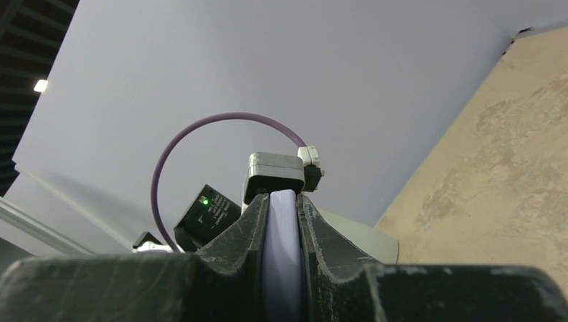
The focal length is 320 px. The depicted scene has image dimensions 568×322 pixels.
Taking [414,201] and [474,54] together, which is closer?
[414,201]

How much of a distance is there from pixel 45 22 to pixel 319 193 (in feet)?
8.996

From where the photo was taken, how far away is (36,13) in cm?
229.2

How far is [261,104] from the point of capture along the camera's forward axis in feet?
2.552

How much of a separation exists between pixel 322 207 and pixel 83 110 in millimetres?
692

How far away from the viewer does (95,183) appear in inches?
35.42

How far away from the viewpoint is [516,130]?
1.740 feet

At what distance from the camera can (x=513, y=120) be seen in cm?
55.0

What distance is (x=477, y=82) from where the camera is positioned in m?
0.761

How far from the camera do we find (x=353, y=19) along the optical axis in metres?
0.729

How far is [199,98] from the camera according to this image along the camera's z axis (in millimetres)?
794

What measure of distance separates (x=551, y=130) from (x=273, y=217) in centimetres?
54.7

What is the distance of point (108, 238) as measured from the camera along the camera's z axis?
36.67 inches

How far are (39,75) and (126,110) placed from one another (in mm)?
2489

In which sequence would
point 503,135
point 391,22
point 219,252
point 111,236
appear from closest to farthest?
point 219,252, point 503,135, point 391,22, point 111,236

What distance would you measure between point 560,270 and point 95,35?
1.006m

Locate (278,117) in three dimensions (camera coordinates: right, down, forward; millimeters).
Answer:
(-12, -108, 782)

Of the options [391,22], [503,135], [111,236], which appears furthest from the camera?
[111,236]

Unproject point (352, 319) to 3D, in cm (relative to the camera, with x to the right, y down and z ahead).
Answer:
(0.9, 2.1, 4.1)

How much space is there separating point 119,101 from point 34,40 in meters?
2.304

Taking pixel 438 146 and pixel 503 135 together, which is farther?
pixel 438 146

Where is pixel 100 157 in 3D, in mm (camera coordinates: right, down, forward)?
(-514, -9, 876)

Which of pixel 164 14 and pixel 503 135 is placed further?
pixel 164 14
